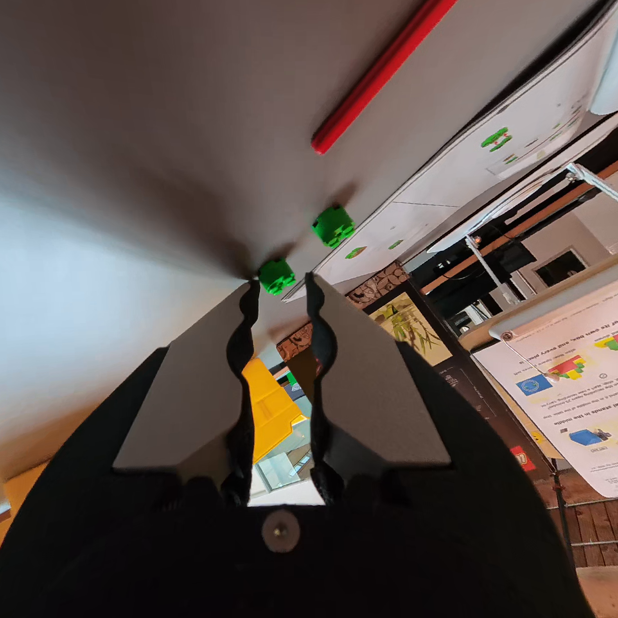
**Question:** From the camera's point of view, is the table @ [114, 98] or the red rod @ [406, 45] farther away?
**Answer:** The red rod.

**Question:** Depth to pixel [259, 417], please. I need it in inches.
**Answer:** 14.3 in.

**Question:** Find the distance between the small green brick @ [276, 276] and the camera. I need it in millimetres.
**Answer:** 142 mm.

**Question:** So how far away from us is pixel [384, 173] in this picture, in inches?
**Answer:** 5.2 in.

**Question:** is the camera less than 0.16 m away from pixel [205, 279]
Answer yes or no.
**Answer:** Yes.

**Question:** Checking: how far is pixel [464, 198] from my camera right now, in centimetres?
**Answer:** 27.3 cm.

